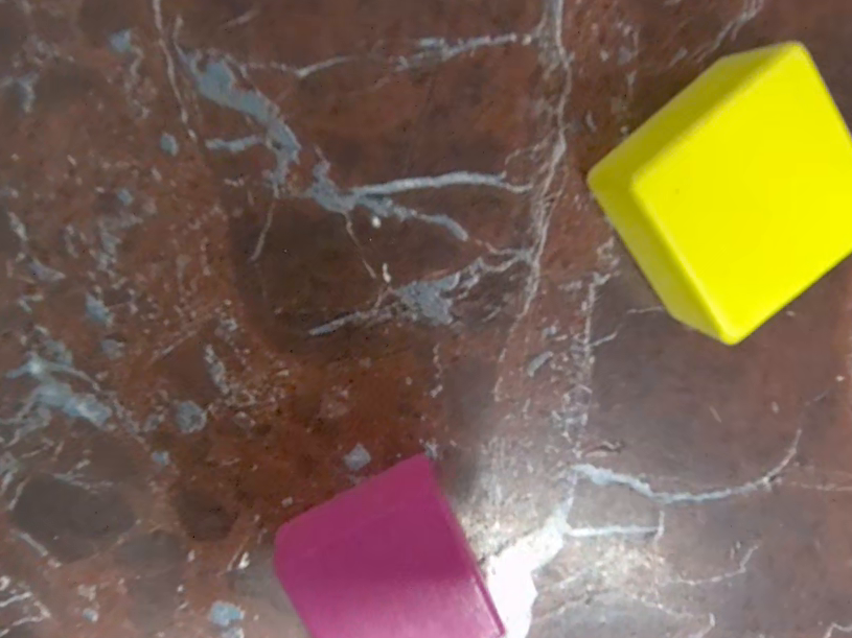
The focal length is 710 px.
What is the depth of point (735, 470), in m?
0.135
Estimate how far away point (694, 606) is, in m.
0.142
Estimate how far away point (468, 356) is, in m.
0.124
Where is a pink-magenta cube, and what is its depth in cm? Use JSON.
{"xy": [377, 567], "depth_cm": 11.7}
